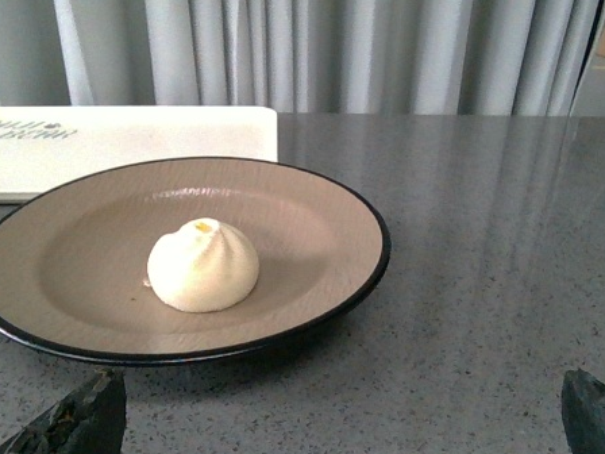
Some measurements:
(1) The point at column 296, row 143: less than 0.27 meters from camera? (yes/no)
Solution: No.
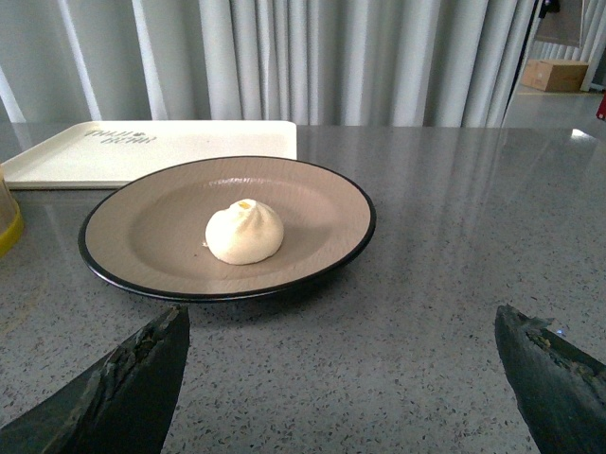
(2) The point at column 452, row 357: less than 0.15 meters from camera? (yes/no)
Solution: No.
